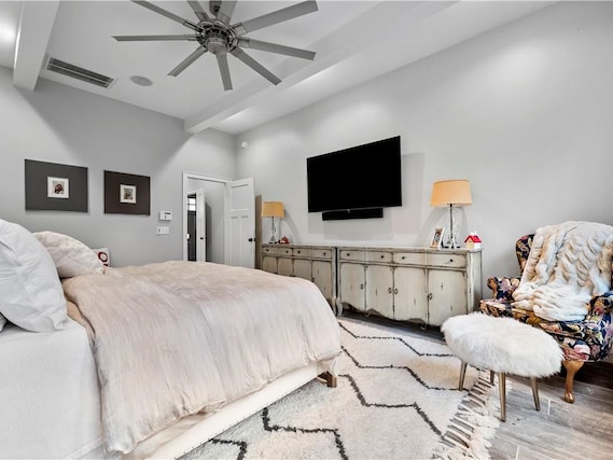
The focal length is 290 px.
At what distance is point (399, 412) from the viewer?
1674mm

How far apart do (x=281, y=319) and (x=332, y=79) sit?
10.5 feet

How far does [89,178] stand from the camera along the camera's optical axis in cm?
378

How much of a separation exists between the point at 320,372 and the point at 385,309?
4.92 ft

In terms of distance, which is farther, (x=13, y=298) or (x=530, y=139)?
(x=530, y=139)

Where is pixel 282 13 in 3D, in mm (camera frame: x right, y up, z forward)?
(-169, 1519, 2026)

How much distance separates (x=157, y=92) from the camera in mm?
3862

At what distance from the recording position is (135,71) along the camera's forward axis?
3.37 meters

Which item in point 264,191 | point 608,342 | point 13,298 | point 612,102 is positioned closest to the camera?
point 13,298

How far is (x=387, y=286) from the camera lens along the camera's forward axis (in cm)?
316

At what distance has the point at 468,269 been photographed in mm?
2650

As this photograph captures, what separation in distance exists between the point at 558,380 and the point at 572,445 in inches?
31.7

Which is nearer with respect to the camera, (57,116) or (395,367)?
(395,367)

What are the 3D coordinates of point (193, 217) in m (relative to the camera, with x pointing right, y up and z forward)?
(-2.67, 0.30, 6.76)

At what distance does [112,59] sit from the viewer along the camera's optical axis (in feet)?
10.3

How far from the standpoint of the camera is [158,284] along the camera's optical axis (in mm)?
1836

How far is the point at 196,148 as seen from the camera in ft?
16.3

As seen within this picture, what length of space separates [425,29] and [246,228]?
3.76 metres

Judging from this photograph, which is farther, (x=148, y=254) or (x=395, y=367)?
(x=148, y=254)

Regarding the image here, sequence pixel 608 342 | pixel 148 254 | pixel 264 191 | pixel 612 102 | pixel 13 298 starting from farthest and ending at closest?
pixel 264 191 > pixel 148 254 > pixel 612 102 > pixel 608 342 > pixel 13 298

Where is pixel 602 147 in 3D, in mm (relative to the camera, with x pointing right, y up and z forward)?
(2383, 667, 2361)

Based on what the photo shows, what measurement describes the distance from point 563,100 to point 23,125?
18.2 feet

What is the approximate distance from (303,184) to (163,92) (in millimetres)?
2293
